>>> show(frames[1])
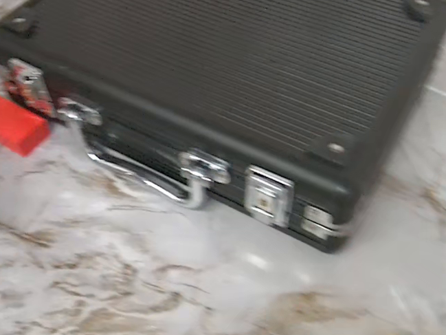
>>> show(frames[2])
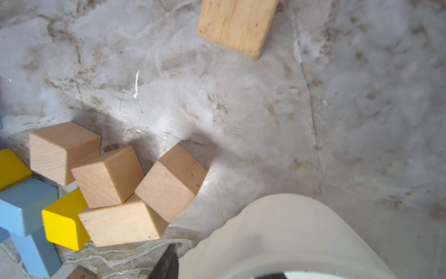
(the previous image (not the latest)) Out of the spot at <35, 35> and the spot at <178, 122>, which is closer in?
The spot at <178, 122>.
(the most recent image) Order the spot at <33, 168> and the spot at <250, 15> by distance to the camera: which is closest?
The spot at <250, 15>.
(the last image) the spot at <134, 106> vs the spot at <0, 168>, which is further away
The spot at <0, 168>.
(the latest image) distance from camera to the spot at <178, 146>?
About 13 cm.
